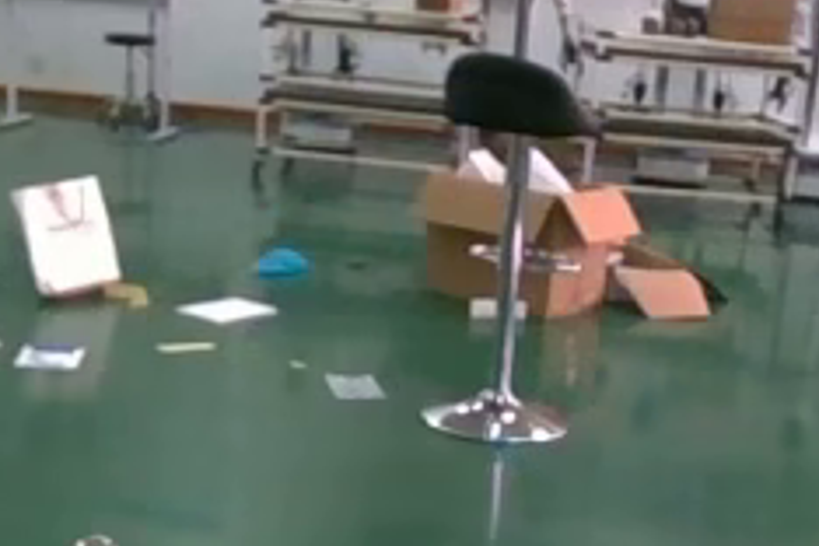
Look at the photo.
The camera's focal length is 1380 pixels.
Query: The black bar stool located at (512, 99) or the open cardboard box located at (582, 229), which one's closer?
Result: black bar stool
